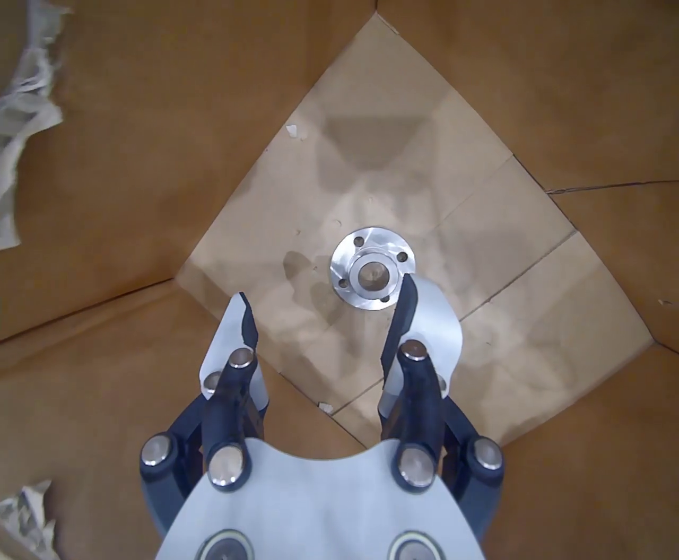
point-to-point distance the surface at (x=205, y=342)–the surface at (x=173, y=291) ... 4.6 centimeters
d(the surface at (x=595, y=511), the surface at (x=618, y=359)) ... 10.4 centimeters
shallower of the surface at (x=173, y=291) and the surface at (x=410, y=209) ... the surface at (x=410, y=209)
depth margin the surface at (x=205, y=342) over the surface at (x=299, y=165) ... 2.5 centimeters
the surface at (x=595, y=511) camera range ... 13.3 centimeters
